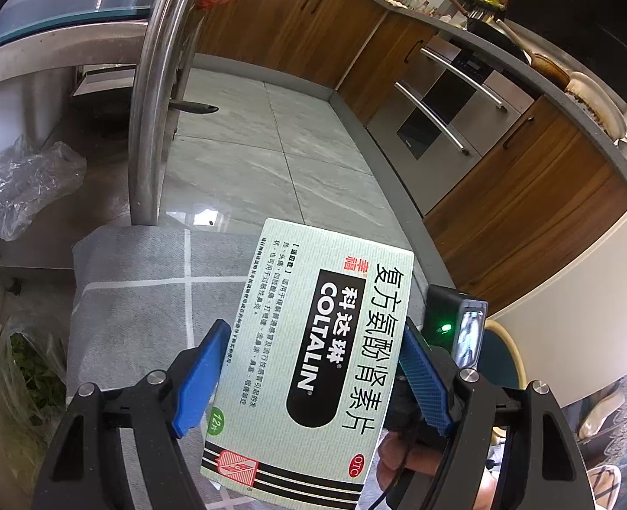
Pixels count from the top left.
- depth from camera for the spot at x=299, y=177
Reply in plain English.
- The estimated depth of the spot at x=299, y=177 from the camera is 0.891 meters.
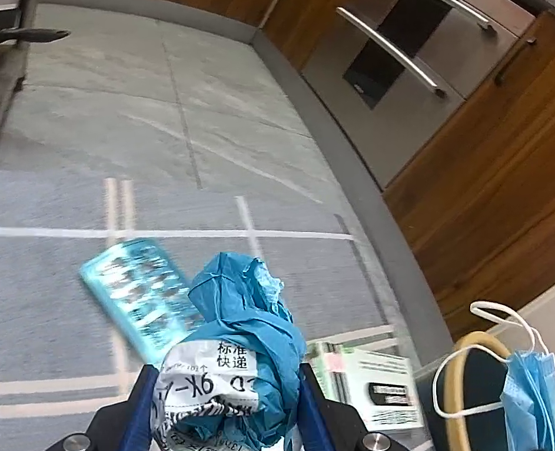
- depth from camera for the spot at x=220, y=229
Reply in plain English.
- The estimated depth of the spot at x=220, y=229 from the camera is 0.328 meters.
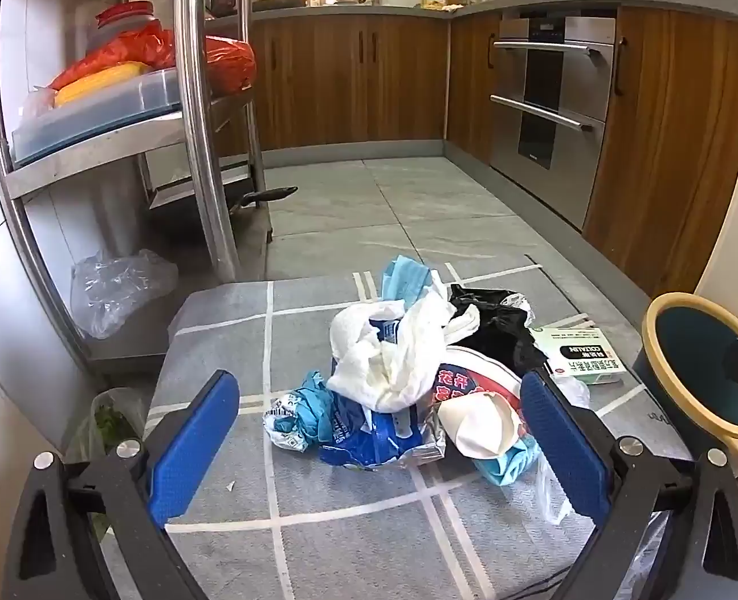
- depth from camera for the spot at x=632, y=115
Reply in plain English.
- The estimated depth of the spot at x=632, y=115 from the camera is 0.539 meters.
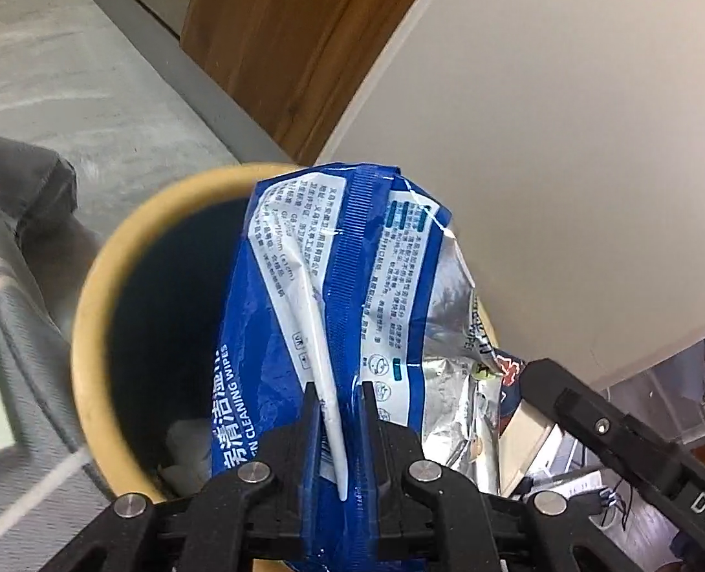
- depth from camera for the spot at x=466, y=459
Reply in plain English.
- The estimated depth of the spot at x=466, y=459 from the camera is 0.120 meters.
